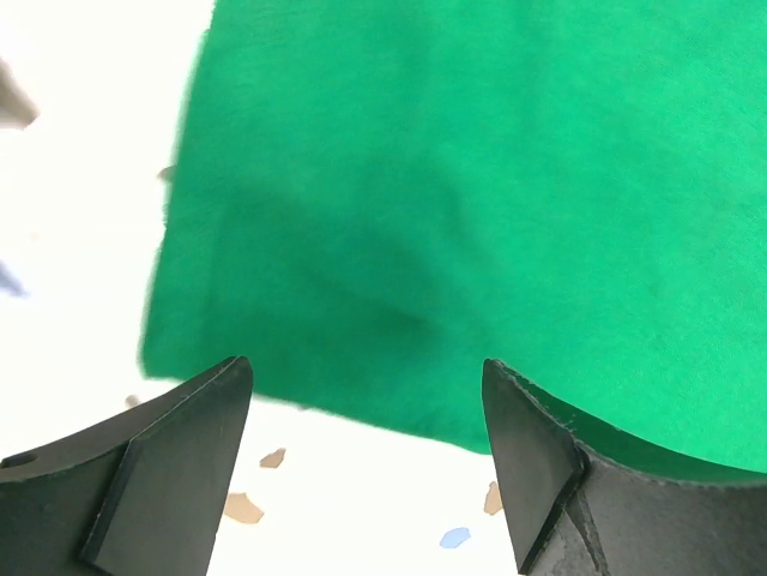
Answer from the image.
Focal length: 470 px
Looking down the gripper's axis, the fingertips are behind the green cloth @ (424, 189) by 51 millimetres.
The lateral shift required before the jaws line up with the green cloth is 20 millimetres to the right.
